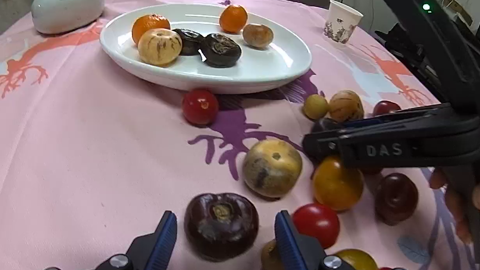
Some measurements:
Query: The tan fruit at x=271, y=166 is where the white plate at x=271, y=67 needs to go. Does it have to move closer to the camera or farther from the camera?
Result: closer
Query: Toward the tan fruit at x=271, y=166: does the dark purple fruit at x=219, y=49 go closer to the camera or farther from the camera?
Result: closer
Query: Say whether the dark purple fruit at x=219, y=49 appears up or down from the tan fruit at x=271, y=166 in the image.
Result: up
Query: Based on the image, is the tan fruit at x=271, y=166 less than 0.02 meters across? Reply YES or NO.
Result: NO
Query: Does the dark purple fruit at x=219, y=49 exceed the width that fits between gripper fingers opened to 0.08 meters? Reply YES or NO.
Result: NO
Query: Answer up or down. In the frame, which way is the tan fruit at x=271, y=166 from the white plate at x=271, y=67?
Result: down
